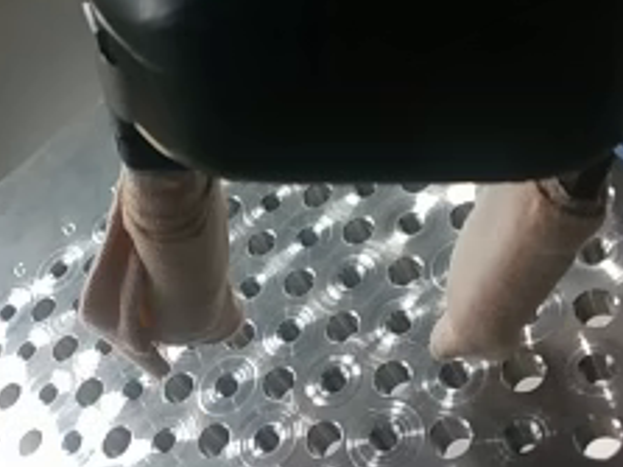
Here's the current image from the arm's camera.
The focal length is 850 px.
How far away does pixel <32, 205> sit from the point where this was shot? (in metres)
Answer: It's about 0.284 metres away.
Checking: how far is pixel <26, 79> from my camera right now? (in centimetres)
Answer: I'd say 180.2 centimetres.
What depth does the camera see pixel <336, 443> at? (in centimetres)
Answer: Pixel <336, 443> sits about 18.3 centimetres away.
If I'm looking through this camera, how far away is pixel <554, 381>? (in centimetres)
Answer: Approximately 16.9 centimetres.
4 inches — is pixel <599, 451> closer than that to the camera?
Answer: no
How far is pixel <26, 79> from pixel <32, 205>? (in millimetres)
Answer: Around 1632 millimetres, point to point.
